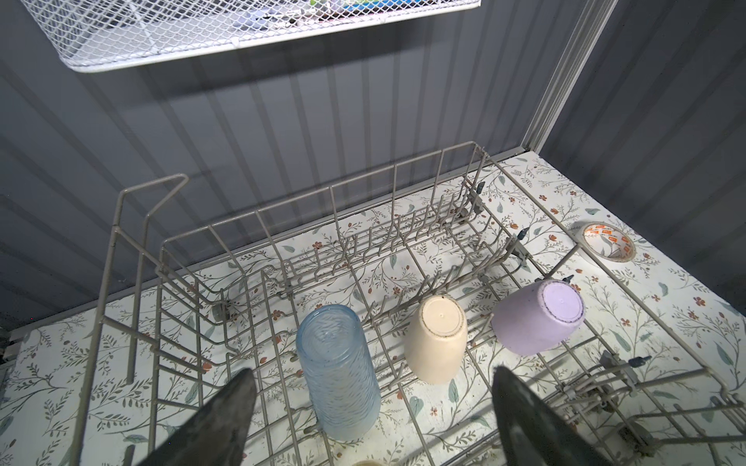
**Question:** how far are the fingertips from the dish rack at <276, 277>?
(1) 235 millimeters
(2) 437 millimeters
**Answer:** 2

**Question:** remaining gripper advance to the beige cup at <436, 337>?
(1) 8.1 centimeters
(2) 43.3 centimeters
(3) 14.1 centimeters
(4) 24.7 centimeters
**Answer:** 3

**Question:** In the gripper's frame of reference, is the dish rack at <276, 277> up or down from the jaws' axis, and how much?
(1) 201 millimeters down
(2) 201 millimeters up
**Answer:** 1

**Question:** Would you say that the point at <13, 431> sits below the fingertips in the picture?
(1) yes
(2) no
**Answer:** 1

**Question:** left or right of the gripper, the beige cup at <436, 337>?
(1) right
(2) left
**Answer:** 1

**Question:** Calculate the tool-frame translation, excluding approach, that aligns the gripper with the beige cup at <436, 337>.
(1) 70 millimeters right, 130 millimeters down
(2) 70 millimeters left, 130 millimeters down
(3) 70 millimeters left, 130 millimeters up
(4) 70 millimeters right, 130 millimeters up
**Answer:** 1

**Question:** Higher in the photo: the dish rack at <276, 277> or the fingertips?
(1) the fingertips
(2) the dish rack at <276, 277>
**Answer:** 2

